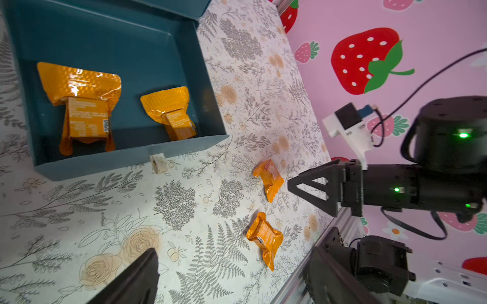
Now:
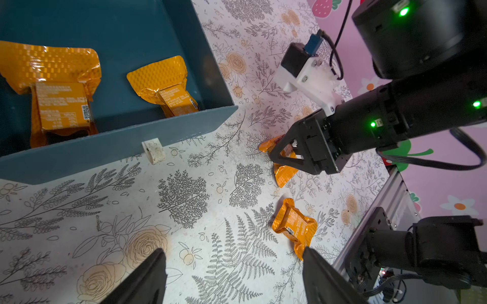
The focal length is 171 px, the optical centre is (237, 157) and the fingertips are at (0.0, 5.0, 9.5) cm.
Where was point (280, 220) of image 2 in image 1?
[253, 230]
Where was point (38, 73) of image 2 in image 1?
[69, 89]
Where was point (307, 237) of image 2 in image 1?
[274, 247]
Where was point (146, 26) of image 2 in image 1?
[158, 57]
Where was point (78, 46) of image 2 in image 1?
[105, 71]
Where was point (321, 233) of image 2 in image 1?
[286, 245]
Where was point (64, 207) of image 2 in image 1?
[76, 203]
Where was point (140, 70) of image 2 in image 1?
[152, 95]
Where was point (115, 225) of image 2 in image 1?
[117, 222]
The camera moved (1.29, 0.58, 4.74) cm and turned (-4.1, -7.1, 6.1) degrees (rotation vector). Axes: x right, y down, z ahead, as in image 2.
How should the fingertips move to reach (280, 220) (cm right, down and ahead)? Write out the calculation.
Match in image 1: (253, 230)
Lens distortion: small
With the camera's turn undone = (253, 230) rotated by (4.1, 7.1, -6.1) degrees = (281, 214)
Parallax in y = 214 - 220 = -6 px, too small to triangulate
Depth ≈ 24.0 cm
Right of the camera ≈ 6.0 cm
Down from the camera ≈ 8.3 cm
Offset = (right, down, depth) - fingertips = (6.0, 8.3, 24.0) - (0.0, 5.0, 9.5) = (6.0, 3.3, 14.5) cm
Would the fingertips close on that exact spot? no
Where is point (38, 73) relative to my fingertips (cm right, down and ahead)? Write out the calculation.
Match in image 1: (69, 89)
Lens distortion: small
With the camera's turn undone = (69, 89) rotated by (4.1, 7.1, -6.1) degrees = (97, 99)
Parallax in x = 97 - 38 = 59 px
Pixels from centre = 97 - 237 = -140 px
Depth = (focal length × move right - pixels from centre × move ahead) / parallax = (171 × 1.29 - (-140) × 4.74) / 59 = (220.59 - (-663.6)) / 59 = 884.19 / 59 = 15.0 cm
Right of the camera ≈ -17.5 cm
Down from the camera ≈ -7.1 cm
Offset = (right, down, depth) - fingertips = (-17.5, -7.1, 15.0) - (0.0, 5.0, 9.5) = (-17.5, -12.1, 5.5) cm
Would the fingertips close on that exact spot? no
